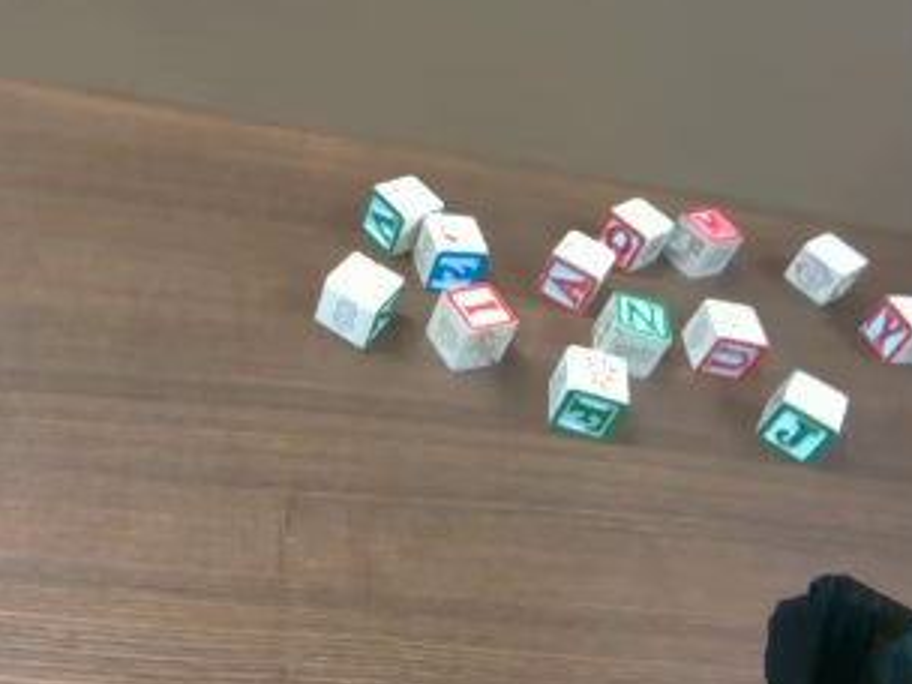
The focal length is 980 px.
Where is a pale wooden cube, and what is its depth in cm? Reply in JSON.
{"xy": [364, 286], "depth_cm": 47.6}
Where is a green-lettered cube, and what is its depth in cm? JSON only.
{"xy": [802, 415], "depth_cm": 48.5}
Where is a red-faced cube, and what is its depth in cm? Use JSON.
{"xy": [577, 268], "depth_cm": 53.2}
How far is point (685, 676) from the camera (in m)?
0.389
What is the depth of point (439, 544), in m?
0.410
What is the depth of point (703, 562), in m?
0.435
